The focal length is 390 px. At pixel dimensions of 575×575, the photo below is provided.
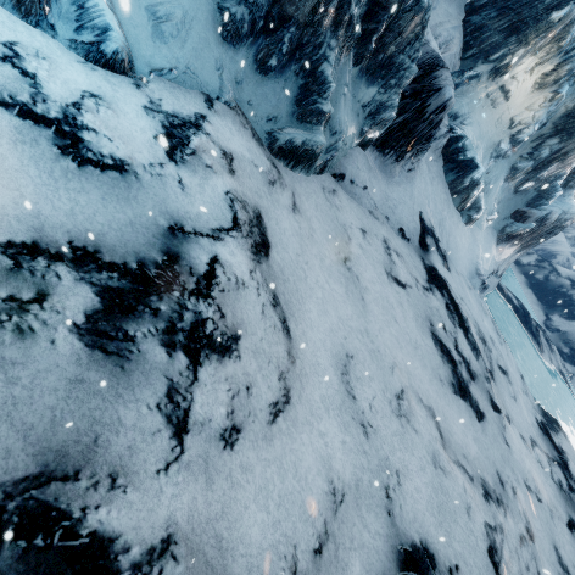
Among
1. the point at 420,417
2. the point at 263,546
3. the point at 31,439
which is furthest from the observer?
the point at 420,417

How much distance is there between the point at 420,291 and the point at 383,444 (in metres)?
5.77

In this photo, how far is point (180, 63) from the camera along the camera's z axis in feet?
19.9

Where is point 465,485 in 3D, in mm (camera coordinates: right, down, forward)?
(3416, 3792, 7972)

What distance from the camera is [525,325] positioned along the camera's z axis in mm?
30391

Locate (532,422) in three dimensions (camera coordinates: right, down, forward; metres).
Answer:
(9.19, 5.01, 15.54)

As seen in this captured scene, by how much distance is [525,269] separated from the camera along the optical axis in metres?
47.4

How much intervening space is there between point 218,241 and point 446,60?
51.7 ft

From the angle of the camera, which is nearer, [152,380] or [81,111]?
[152,380]

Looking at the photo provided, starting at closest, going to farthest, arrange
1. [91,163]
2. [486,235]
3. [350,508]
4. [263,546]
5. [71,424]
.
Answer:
1. [71,424]
2. [263,546]
3. [91,163]
4. [350,508]
5. [486,235]

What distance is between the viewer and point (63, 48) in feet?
14.9

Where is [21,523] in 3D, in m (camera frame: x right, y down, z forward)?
(-1.75, 1.54, 2.56)

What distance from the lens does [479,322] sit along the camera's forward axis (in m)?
15.7

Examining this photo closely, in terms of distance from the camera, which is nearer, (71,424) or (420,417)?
(71,424)

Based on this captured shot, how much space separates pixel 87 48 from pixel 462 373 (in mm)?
10845

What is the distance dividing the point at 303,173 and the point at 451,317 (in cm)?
645

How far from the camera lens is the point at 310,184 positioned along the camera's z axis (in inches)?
349

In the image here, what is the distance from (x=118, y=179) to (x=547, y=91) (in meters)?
21.4

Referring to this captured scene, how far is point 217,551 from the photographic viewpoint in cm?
339

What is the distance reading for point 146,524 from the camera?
3.04m

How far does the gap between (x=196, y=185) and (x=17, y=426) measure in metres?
3.46

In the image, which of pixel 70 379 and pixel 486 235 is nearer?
pixel 70 379

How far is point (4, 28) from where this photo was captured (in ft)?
13.0
